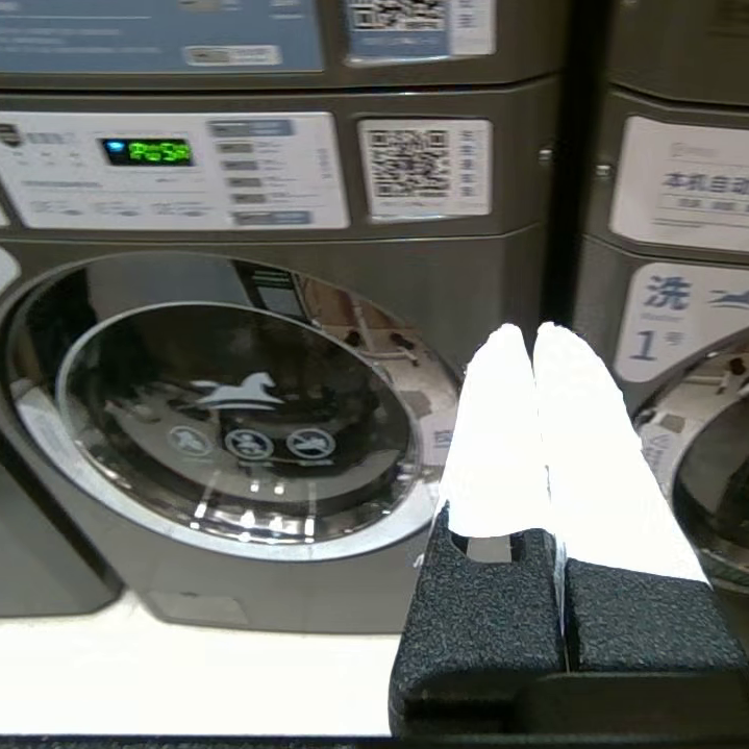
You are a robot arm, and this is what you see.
(1) If one arm comes in from the left edge of the photo and another from the right, which arm is nearer to the green display reading PUSH, left or right?
Solution: Left
(2) If the image is split into two equal columns numbered 0 and 1 from the left, which holds the green display reading PUSH, column 0 or column 1?
Solution: Column 0
